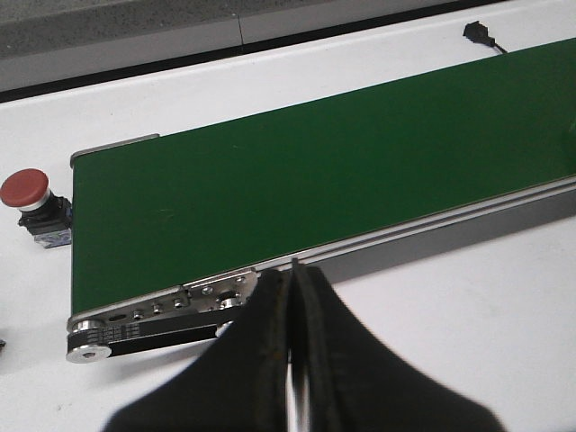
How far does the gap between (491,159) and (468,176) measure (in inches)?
1.09

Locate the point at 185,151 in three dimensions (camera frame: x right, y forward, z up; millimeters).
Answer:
(-90, 386, 39)

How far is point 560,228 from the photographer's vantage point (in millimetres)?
397

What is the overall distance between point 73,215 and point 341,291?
0.747 ft

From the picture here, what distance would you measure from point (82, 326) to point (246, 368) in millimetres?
267

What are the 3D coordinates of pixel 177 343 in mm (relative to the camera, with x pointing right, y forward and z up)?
(-81, 323, -107)

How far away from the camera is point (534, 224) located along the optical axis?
399mm

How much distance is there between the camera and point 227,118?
503 mm

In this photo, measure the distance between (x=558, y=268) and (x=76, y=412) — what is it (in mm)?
400

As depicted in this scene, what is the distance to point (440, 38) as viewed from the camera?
22.18 inches

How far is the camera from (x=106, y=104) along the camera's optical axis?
525 mm

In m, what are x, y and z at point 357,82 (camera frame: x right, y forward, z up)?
(0.082, 0.525, 0.135)

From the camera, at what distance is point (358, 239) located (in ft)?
1.077

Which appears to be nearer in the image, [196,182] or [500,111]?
[196,182]

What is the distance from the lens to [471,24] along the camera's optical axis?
552 mm

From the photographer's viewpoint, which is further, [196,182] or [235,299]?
[196,182]

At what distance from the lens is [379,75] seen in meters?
0.530

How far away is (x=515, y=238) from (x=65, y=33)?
0.507 meters

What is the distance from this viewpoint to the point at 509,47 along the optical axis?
0.547 metres

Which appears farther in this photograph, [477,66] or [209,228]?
[477,66]

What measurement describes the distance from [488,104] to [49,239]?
41.4 centimetres

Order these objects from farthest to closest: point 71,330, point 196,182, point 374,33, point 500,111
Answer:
point 374,33
point 500,111
point 196,182
point 71,330

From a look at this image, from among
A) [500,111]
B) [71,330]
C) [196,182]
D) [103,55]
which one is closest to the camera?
[71,330]
